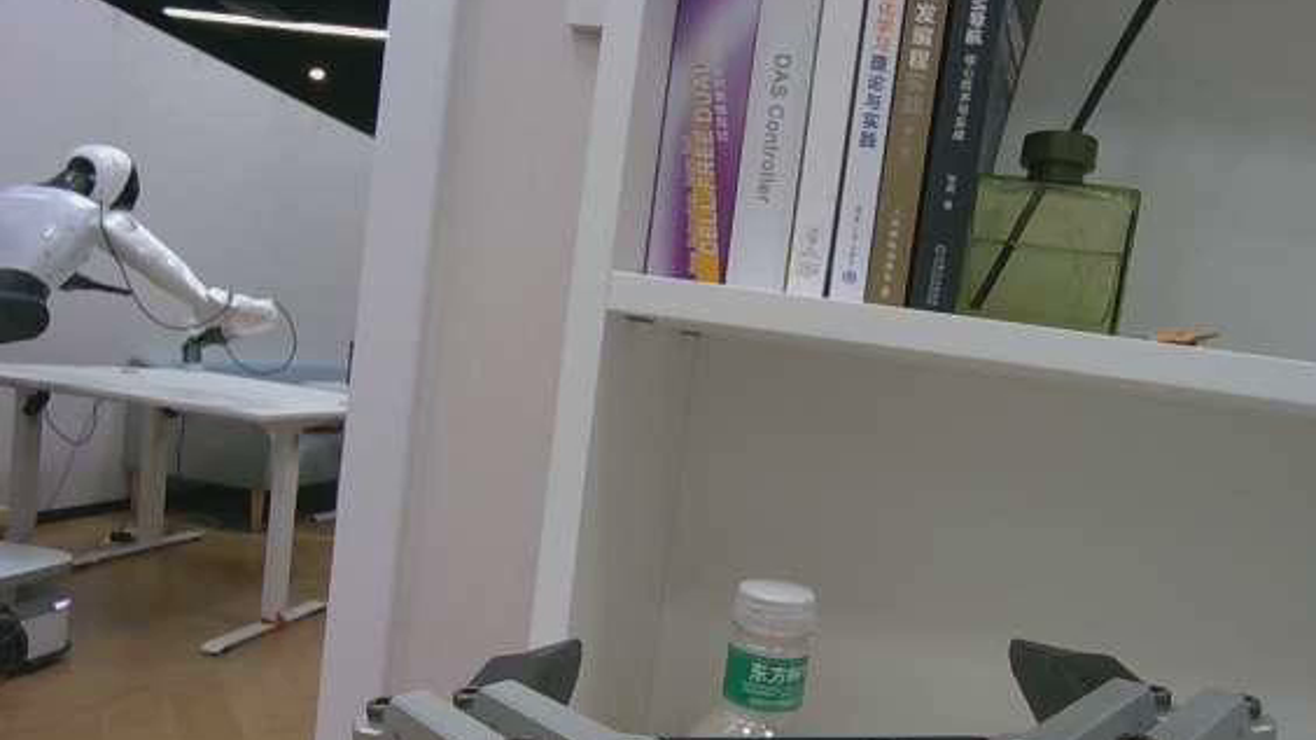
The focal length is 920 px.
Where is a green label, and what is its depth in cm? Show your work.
Location: (759, 680)
Opposite edges: (726, 674), (804, 687)
Apparent size = √((804 - 726)² + (687 - 674)²) = 79 px
Physical size ≈ 3.9 cm
Distance = focal length × physical size / apparent size = 920 × 3.9 / 79 = 45.4 cm
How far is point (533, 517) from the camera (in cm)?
68.9
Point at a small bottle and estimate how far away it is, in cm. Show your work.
Location: (775, 615)
Opposite edges: (727, 654), (805, 678)
Apparent size = √((805 - 727)² + (678 - 654)²) = 82 px
Physical size ≈ 4.0 cm
Distance = focal length × physical size / apparent size = 920 × 4.0 / 82 = 44.9 cm
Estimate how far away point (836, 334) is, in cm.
40.8
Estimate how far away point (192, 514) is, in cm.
412.4
